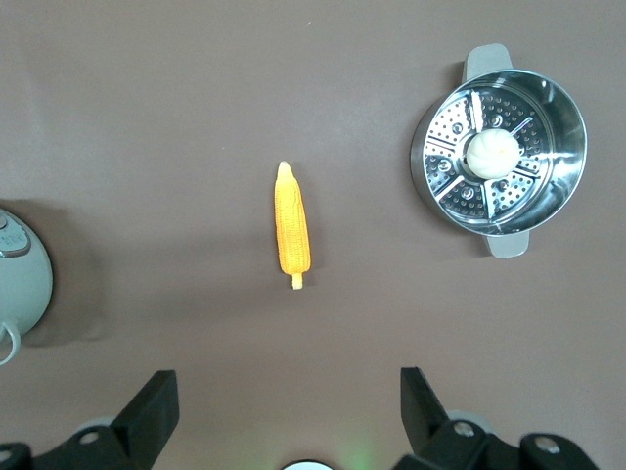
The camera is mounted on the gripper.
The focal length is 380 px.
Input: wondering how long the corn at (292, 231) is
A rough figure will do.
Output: close to 0.21 m
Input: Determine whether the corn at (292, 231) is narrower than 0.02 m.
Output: nope
